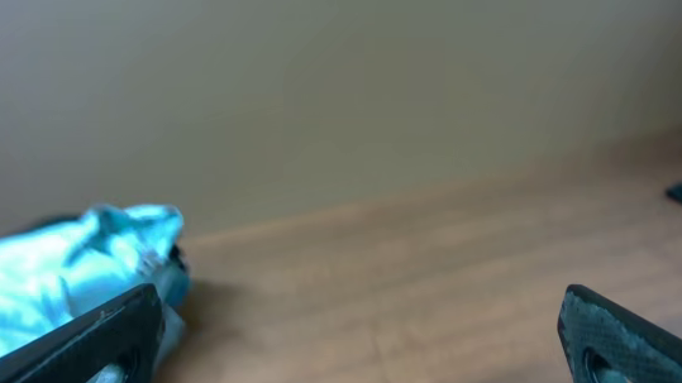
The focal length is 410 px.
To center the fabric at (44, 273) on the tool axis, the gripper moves 0.280 meters to the left and 0.173 meters down.
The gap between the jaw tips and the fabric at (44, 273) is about 0.387 meters.
